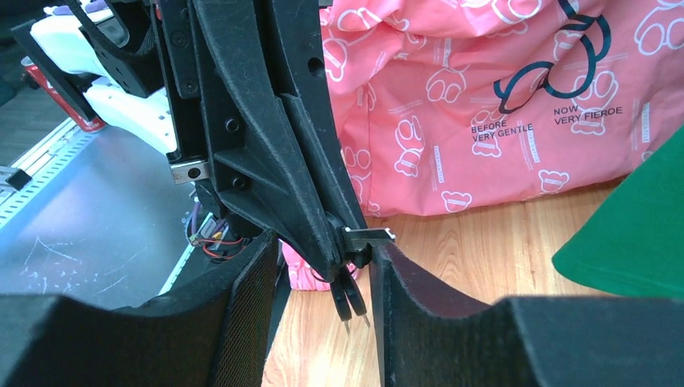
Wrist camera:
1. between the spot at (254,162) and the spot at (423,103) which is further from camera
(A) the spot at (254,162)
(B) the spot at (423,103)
B
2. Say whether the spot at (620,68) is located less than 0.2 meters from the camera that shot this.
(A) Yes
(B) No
B
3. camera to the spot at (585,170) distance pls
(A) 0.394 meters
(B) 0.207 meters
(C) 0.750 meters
A
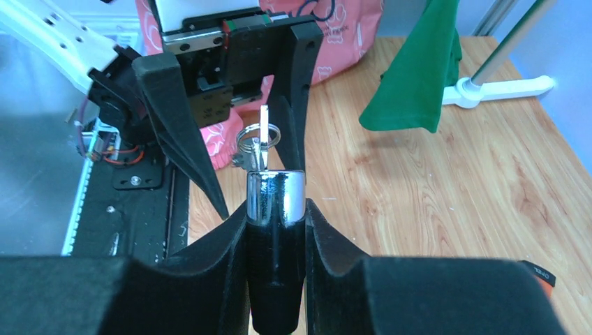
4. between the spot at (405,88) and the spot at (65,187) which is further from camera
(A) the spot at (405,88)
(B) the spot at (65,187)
B
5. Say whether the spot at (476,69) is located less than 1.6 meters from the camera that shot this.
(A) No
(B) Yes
B
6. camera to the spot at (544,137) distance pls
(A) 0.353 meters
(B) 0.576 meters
B
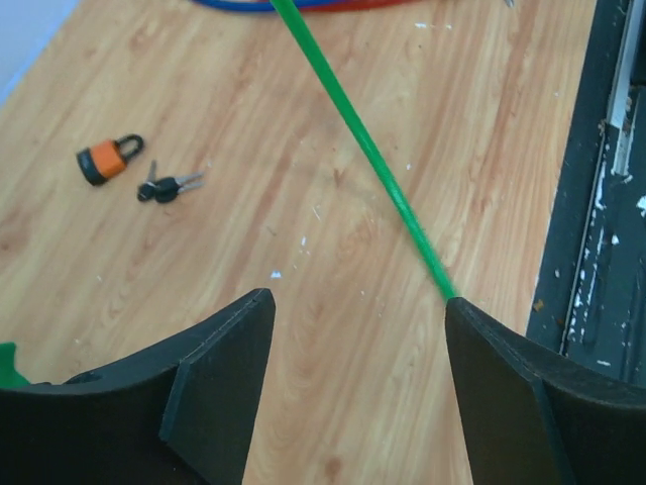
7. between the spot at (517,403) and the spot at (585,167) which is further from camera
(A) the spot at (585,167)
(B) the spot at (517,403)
A
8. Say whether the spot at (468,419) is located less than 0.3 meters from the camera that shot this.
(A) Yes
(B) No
A
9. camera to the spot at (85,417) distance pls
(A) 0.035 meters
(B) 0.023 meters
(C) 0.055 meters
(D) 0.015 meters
C
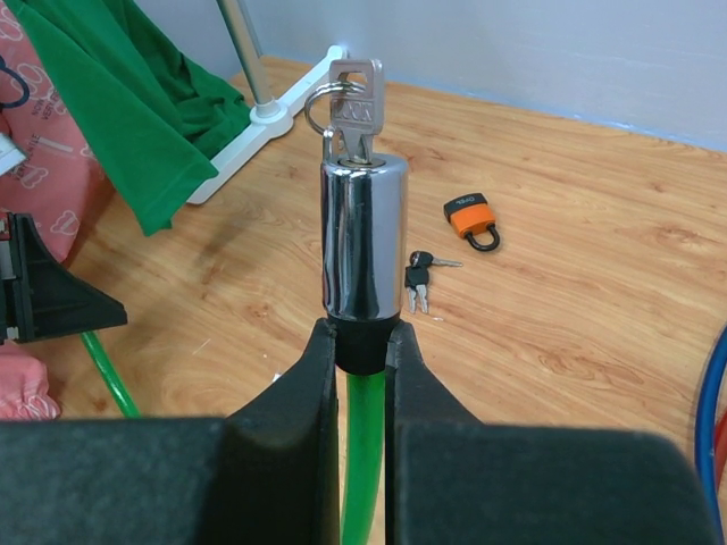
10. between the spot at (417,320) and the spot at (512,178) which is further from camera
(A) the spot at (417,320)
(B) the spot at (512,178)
B
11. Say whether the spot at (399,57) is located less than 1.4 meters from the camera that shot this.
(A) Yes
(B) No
A
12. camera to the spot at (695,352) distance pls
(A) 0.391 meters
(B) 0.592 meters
A
